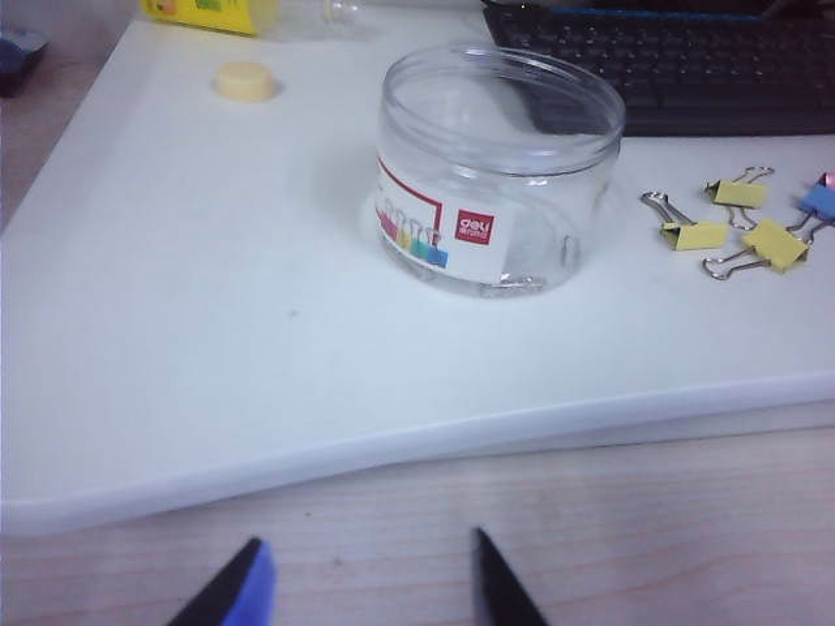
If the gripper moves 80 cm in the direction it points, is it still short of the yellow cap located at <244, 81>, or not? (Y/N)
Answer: N
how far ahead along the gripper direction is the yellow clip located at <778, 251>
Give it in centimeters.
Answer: 19.5 cm
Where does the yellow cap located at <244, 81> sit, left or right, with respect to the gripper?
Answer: left
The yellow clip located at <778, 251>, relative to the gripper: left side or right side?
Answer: right
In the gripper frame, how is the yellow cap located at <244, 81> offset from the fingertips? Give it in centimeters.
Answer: left: 10.3 cm / up: 2.9 cm / forward: 31.1 cm
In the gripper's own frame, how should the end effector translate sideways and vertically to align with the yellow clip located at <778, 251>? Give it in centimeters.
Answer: right: 17.1 cm / down: 3.0 cm
